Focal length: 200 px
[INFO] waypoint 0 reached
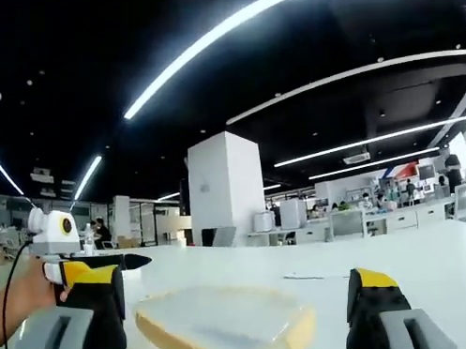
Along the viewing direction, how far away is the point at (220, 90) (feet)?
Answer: 8.8 feet
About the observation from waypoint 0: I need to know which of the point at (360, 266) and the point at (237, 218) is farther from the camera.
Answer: the point at (237, 218)
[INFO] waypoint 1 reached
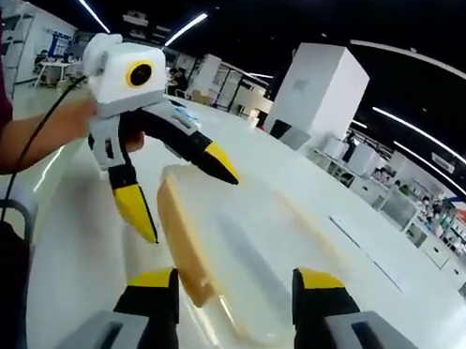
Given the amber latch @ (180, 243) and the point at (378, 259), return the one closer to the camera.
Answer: the amber latch @ (180, 243)
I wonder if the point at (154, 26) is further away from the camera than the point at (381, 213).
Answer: yes
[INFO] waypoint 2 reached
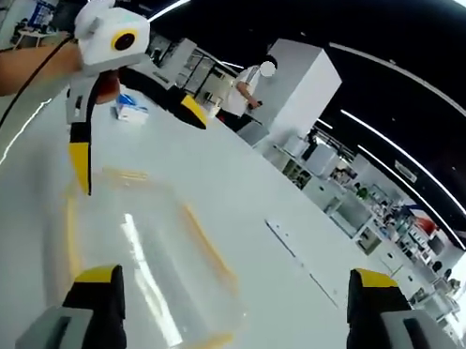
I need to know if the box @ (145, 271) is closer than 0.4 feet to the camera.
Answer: no
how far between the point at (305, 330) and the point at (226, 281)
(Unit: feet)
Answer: 0.5 feet
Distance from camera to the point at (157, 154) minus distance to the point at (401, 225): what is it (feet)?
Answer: -11.2 feet
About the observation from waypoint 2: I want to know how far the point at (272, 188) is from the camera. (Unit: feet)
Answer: 2.6 feet
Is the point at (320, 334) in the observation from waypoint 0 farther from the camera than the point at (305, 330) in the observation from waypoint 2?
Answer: no
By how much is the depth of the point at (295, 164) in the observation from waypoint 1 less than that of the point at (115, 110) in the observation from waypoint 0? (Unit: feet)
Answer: 5.9 feet
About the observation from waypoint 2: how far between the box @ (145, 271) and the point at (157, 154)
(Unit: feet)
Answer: 1.1 feet
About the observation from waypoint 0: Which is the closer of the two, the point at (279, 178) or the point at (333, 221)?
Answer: the point at (333, 221)
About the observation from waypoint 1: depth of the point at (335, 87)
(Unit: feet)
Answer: 8.5 feet
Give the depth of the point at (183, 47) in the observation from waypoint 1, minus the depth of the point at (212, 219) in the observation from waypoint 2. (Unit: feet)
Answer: 16.7 feet
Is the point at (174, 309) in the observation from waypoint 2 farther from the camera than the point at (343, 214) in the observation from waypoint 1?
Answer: no
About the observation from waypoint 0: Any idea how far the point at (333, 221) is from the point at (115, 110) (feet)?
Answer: 11.6 feet
